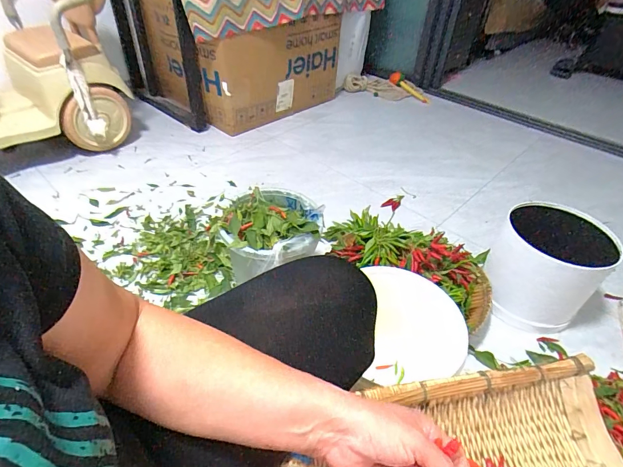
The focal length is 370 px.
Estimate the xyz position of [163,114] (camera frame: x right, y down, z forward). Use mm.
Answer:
(-728, -585, 1819)

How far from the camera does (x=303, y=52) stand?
1.79 m

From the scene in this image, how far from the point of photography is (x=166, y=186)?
4.299 feet

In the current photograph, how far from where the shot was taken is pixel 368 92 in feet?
7.40

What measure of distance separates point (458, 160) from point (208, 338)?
63.34 inches

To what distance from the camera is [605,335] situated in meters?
0.94

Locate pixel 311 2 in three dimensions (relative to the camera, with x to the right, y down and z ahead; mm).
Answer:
(-3, -1004, 1630)

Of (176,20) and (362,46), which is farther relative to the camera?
(362,46)

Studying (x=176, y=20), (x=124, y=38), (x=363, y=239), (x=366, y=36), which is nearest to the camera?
(x=363, y=239)

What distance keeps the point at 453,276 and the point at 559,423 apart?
0.42 metres

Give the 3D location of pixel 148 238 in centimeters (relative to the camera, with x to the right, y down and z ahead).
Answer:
(-48.6, 1.6, 109.9)

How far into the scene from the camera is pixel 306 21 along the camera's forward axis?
1.69 m

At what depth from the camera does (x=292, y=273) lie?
472 mm

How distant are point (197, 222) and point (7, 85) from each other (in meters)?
1.02

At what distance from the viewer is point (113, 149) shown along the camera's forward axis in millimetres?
1472

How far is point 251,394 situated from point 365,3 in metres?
2.22

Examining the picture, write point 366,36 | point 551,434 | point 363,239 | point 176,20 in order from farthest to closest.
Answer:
point 366,36 → point 176,20 → point 363,239 → point 551,434

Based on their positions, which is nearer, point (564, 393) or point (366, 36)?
point (564, 393)

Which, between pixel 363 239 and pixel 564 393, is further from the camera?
pixel 363 239

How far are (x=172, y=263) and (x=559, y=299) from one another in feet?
3.15

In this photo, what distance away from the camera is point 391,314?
75.5cm

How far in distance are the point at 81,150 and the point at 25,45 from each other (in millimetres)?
426

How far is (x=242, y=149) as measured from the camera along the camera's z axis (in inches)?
60.53
